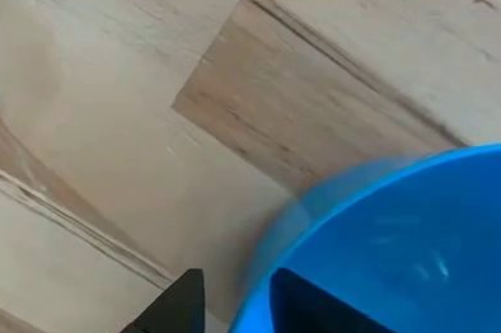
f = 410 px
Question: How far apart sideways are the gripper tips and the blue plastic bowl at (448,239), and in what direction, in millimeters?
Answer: It's 68mm right.

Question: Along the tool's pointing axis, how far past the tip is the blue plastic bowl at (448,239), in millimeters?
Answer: 25mm.

